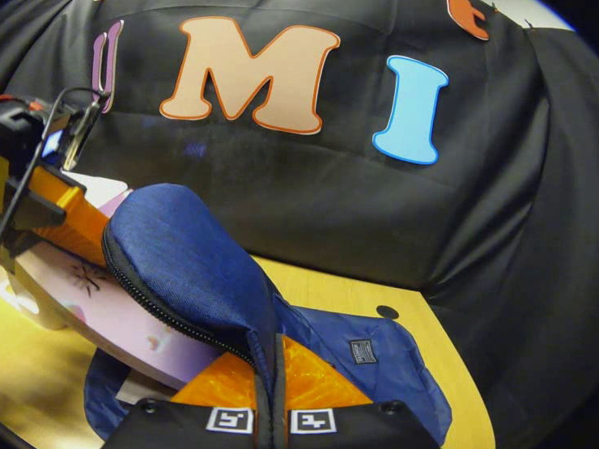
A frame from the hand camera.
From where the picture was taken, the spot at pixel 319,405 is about 2.9 inches away.
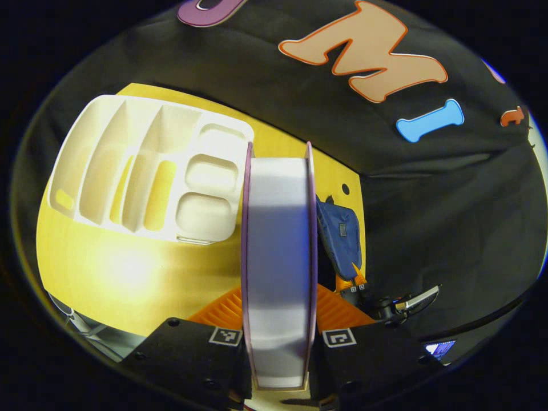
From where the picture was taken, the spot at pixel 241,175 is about 12.4 inches away.
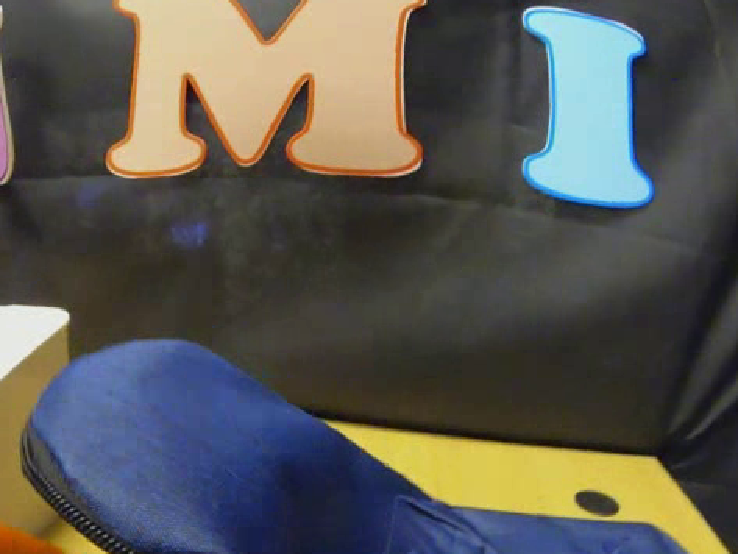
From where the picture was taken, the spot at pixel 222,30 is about 20.5 inches away.
